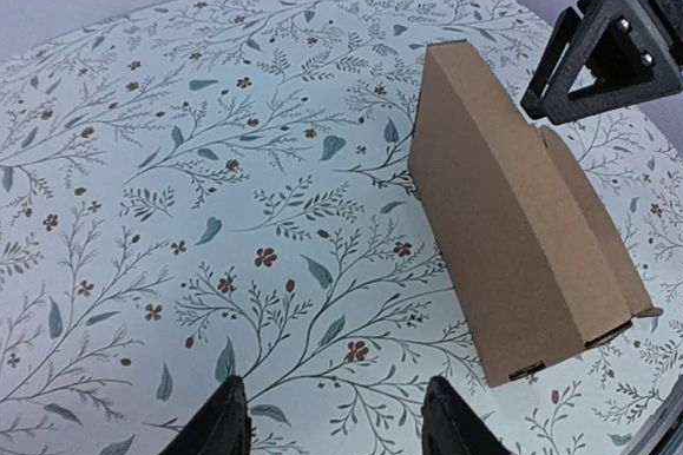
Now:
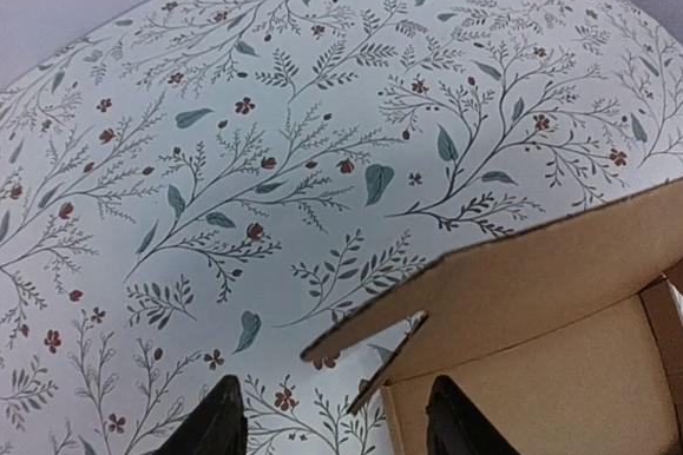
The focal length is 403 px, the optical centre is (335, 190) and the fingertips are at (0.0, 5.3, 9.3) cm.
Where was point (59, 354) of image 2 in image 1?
[53, 232]
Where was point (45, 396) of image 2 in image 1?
[30, 263]
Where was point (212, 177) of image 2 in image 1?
[209, 125]
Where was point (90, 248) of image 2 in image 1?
[101, 159]
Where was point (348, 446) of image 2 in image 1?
[268, 330]
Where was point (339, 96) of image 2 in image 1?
[316, 87]
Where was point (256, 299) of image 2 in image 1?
[222, 210]
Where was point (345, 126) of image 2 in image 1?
[316, 107]
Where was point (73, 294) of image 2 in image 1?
[78, 189]
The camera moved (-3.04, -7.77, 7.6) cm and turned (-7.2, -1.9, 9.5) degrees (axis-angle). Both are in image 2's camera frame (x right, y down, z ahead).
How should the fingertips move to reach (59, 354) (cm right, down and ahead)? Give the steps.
Match in image 1: (53, 232)
Lens distortion: too large to triangulate
Depth by eye ≈ 22.2 cm
Right of the camera ≈ -19.4 cm
Down from the camera ≈ 11.5 cm
From the fingertips = (right, down, depth) - fingertips = (-19.4, 11.5, 22.2) - (0.0, 5.3, 9.3) = (-19.4, 6.2, 12.9) cm
If I closed now, would that point be between the fingertips? no
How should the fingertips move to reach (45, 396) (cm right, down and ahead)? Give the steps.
Match in image 1: (30, 263)
Lens distortion: too large to triangulate
Depth by eye ≈ 20.7 cm
Right of the camera ≈ -20.4 cm
Down from the camera ≈ 14.5 cm
From the fingertips = (right, down, depth) - fingertips = (-20.4, 14.5, 20.7) - (0.0, 5.3, 9.3) = (-20.4, 9.2, 11.4) cm
If I closed now, would that point be between the fingertips? no
